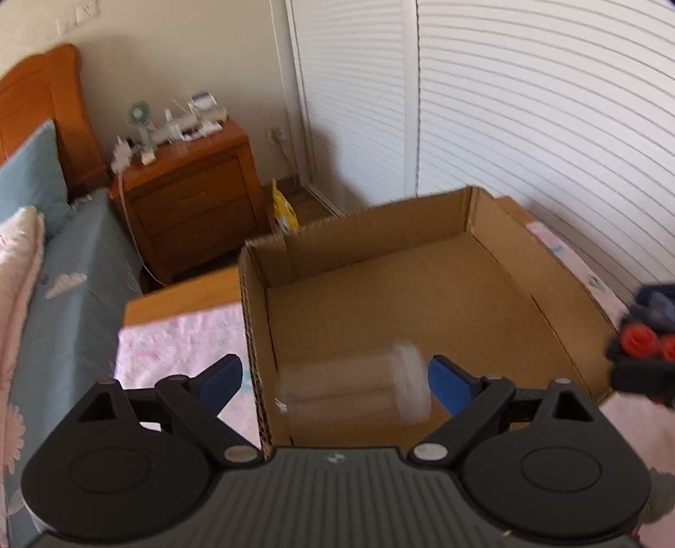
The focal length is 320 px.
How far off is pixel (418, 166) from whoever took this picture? 73.2 cm, roughly.
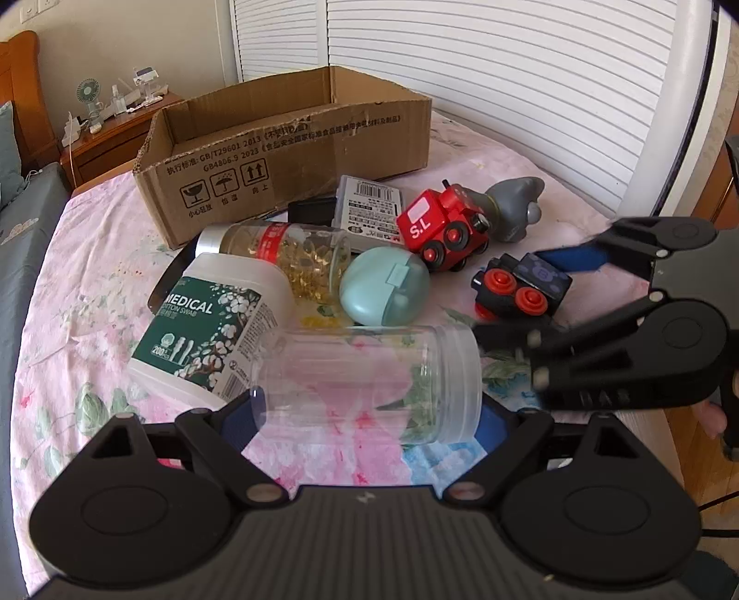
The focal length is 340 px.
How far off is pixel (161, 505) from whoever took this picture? 4.9 cm, roughly.
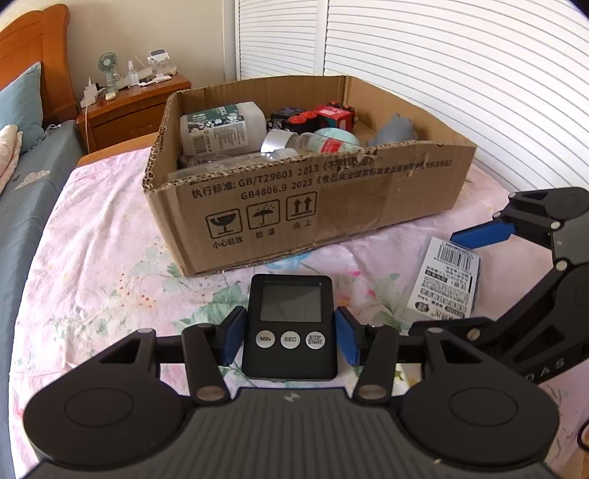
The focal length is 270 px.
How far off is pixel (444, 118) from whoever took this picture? 43.9 cm, roughly.
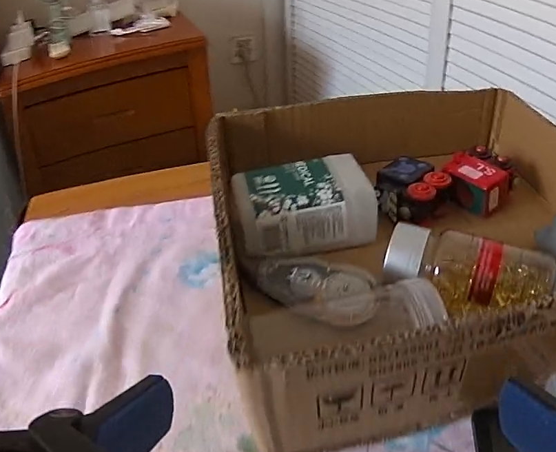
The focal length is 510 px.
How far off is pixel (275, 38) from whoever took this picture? 149.6 cm, roughly.
